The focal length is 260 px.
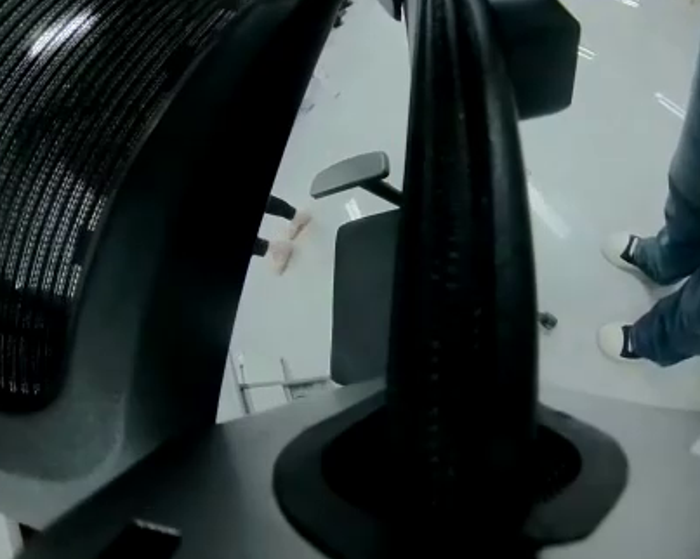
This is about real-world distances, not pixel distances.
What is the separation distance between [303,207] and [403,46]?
5.225 ft

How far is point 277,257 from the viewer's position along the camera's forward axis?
1892 mm

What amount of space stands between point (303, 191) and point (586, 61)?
2.009 metres

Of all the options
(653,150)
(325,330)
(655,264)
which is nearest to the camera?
(655,264)

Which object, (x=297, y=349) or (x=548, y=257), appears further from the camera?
(x=297, y=349)

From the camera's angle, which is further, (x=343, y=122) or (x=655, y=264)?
(x=343, y=122)

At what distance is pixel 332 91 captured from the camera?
6.868 feet

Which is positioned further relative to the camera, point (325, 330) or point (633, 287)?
point (325, 330)

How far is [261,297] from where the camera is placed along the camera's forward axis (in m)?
1.908

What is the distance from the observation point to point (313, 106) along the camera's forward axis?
87.30 inches

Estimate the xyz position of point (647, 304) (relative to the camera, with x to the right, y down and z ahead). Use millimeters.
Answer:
(984, 131, 531)

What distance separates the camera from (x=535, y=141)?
884mm

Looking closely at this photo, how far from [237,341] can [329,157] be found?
58.76 inches

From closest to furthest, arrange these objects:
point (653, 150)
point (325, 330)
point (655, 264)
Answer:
point (655, 264) → point (653, 150) → point (325, 330)

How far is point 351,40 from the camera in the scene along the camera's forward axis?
2.260 metres

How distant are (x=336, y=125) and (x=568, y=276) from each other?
1902 mm

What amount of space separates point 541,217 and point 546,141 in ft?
1.314

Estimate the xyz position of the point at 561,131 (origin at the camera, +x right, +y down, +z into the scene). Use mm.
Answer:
(921, -677, 804)

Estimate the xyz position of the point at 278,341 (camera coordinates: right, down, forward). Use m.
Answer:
(-0.442, 0.377, 1.679)

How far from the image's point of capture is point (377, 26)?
2.049 metres

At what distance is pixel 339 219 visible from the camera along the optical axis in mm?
1577

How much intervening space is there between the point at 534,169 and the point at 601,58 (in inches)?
34.97

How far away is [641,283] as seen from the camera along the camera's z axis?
1.802 ft
